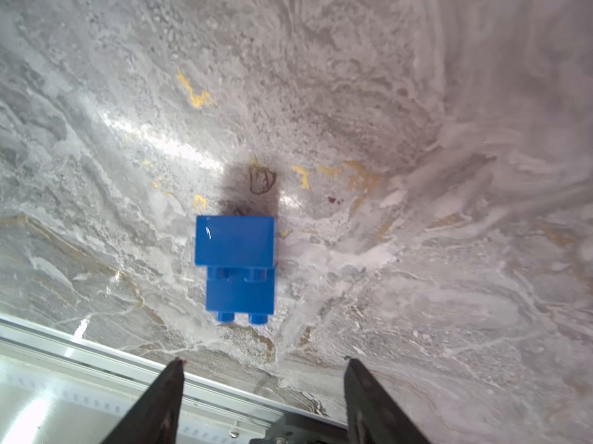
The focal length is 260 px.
[request] Quick question, how long is the blue lego block seen at 235,242, in cm? Tell me briefly.
[reply] It measures roughly 4.2 centimetres.
[request] Tell me how wide the blue lego block seen at 235,242 is. Give it in cm. Tell me briefly.
[reply] About 2.9 centimetres, judging by the image.
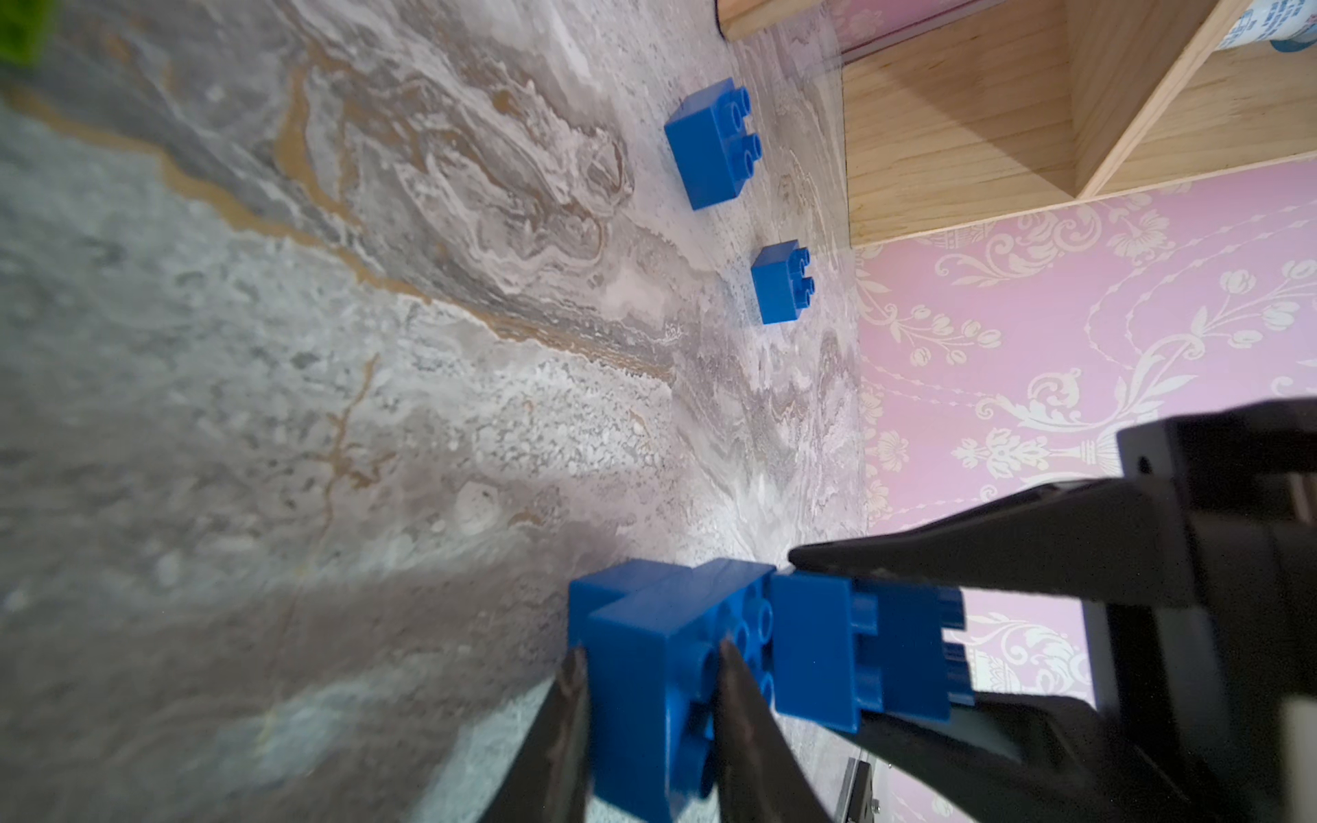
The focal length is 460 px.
[request] Quick question, how long is the large blue lego brick seen at 861,653, in cm? Tell me briefly.
[reply] It measures roughly 4.8 centimetres.
